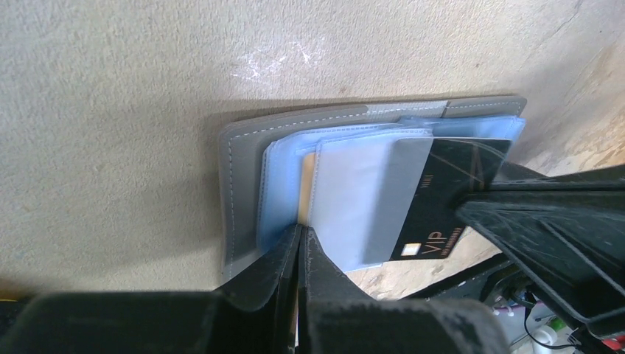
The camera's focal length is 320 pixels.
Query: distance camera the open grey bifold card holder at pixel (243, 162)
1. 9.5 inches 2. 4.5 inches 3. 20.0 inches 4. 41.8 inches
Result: 2
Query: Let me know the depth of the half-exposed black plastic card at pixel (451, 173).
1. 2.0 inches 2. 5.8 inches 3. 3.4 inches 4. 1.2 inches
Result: 2
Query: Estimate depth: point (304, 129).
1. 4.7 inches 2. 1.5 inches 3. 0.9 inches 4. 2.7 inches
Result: 1
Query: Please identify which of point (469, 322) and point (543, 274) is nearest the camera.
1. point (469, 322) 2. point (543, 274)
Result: 1
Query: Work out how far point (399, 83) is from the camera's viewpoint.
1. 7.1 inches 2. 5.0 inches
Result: 2
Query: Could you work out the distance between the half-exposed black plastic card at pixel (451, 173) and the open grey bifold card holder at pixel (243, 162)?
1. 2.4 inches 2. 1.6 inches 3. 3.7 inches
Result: 3
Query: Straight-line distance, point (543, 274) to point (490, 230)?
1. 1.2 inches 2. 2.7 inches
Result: 1
